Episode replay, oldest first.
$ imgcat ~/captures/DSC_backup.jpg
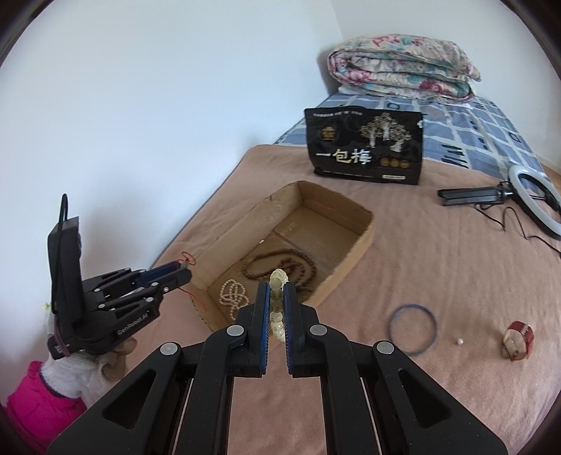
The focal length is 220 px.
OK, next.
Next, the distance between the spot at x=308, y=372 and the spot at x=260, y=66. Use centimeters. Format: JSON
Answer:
{"answer_cm": 75.3}
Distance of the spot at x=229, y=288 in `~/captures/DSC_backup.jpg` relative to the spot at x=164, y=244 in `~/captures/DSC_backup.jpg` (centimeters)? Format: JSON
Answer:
{"answer_cm": 24.1}
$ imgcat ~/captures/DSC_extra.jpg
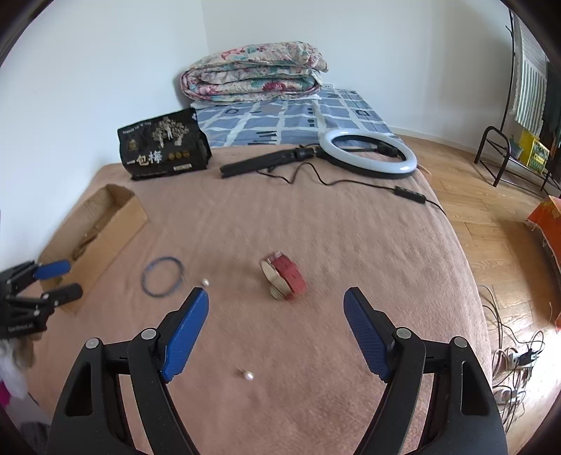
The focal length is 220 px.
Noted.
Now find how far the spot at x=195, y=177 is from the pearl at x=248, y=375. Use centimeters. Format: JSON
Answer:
{"answer_cm": 41.4}
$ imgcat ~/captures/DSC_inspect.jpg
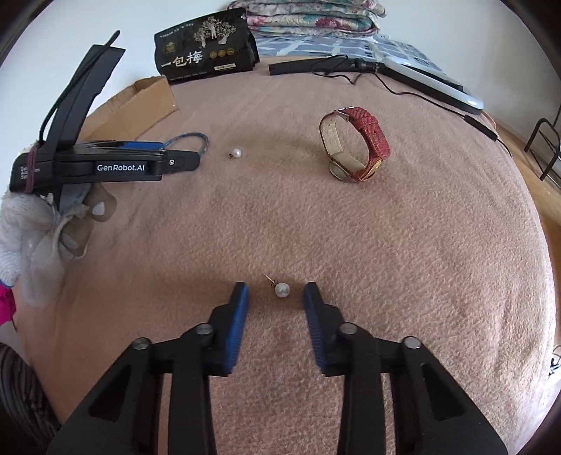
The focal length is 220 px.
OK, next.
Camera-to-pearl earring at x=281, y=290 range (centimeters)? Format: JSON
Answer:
{"answer_cm": 12.0}
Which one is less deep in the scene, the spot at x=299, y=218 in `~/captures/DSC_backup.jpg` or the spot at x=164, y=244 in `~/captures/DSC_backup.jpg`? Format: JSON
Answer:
{"answer": "spot at x=299, y=218 in `~/captures/DSC_backup.jpg`"}
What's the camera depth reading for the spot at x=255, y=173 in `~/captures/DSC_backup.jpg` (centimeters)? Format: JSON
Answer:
{"answer_cm": 54.3}
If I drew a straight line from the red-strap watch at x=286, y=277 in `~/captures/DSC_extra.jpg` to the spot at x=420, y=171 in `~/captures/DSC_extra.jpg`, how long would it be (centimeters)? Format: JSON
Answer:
{"answer_cm": 46.0}
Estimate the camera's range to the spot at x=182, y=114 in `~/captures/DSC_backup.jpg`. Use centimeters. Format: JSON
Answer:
{"answer_cm": 41.0}
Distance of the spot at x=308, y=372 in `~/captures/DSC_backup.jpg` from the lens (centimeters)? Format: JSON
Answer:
{"answer_cm": 6.2}
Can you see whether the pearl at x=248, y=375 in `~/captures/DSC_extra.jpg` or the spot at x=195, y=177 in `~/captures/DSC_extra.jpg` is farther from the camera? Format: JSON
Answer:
{"answer": "spot at x=195, y=177 in `~/captures/DSC_extra.jpg`"}
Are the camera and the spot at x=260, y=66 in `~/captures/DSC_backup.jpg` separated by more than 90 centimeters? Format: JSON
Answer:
{"answer": false}
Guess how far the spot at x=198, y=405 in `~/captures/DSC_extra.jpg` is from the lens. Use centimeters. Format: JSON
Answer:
{"answer_cm": 16.3}
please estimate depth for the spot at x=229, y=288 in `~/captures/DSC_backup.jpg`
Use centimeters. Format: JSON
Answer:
{"answer_cm": 33.2}
